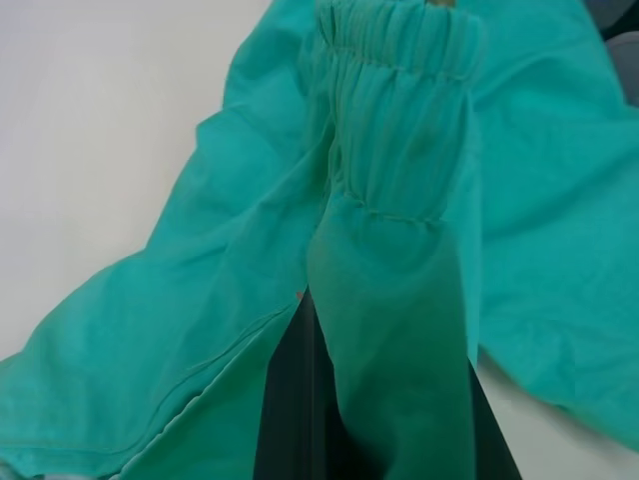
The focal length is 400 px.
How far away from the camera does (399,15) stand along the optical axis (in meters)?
0.07

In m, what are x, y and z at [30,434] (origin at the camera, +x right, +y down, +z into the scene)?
(-0.108, 0.072, 0.145)

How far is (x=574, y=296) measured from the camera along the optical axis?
153 mm

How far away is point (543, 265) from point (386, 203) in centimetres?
11.7

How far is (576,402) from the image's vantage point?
14.4cm

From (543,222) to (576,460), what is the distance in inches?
3.86

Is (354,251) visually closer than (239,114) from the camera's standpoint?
Yes

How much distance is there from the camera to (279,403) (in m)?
0.06

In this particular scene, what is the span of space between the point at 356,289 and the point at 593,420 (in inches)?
5.43

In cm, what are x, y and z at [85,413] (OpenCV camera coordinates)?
(-8.8, 6.4, 14.5)

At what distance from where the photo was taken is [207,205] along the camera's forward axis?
16.9 centimetres

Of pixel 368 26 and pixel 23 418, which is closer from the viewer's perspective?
pixel 368 26

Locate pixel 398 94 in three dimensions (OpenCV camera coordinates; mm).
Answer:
(14, -26, 69)

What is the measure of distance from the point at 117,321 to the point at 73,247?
78 mm

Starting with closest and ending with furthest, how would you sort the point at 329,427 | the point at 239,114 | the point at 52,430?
1. the point at 329,427
2. the point at 52,430
3. the point at 239,114

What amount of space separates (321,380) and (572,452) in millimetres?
155

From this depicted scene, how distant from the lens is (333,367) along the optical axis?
0.205 feet

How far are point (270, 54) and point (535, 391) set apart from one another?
0.621 ft

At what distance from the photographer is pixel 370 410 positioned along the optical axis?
0.198ft

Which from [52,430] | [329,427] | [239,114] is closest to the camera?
[329,427]

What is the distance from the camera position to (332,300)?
6.6 centimetres

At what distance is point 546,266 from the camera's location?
0.15 metres

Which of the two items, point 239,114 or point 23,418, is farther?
point 239,114
